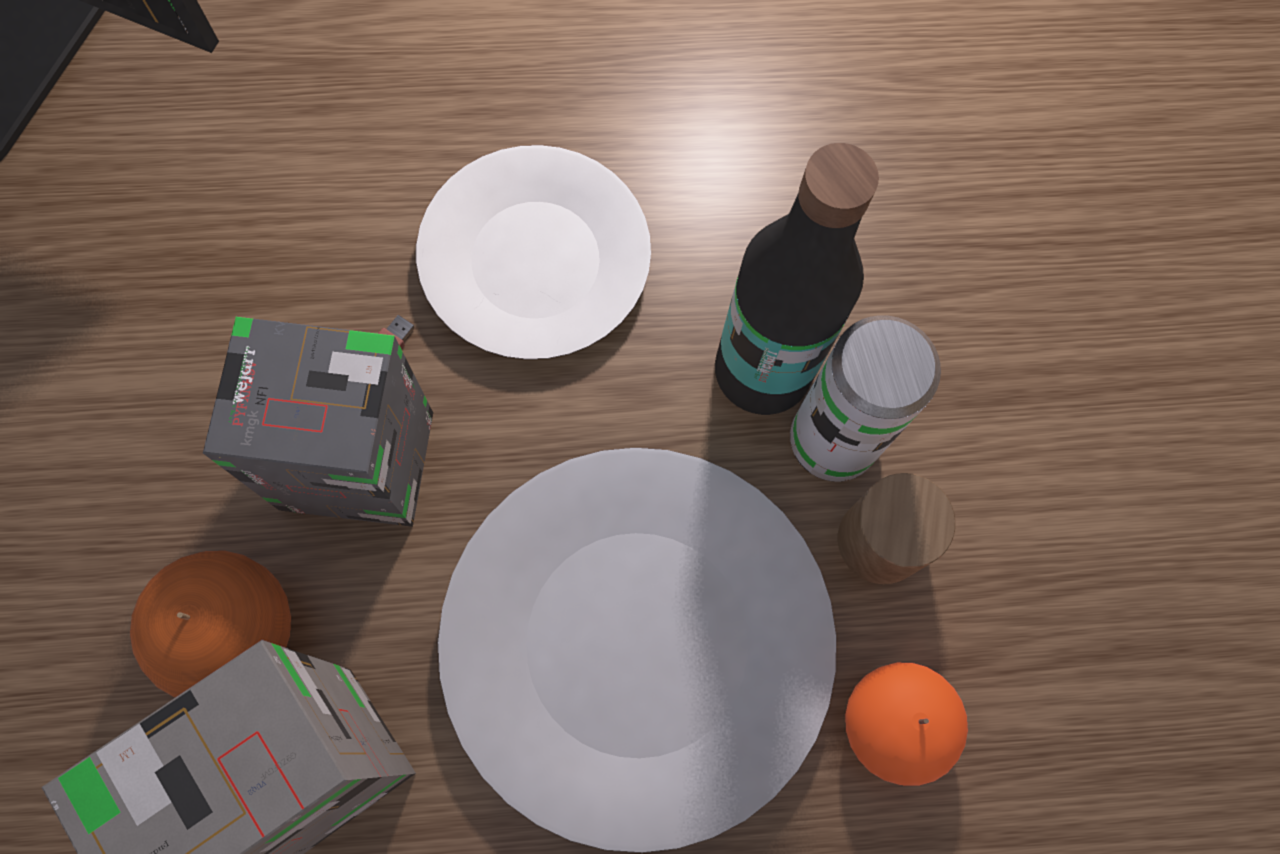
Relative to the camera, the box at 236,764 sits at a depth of 43 cm.
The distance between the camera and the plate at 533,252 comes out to 68 cm.
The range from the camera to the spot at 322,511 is 62 cm.
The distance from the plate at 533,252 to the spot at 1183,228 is 42 cm.
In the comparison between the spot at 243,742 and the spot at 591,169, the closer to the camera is the spot at 243,742.
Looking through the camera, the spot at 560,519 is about 62 cm away.
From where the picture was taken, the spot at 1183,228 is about 70 cm away.
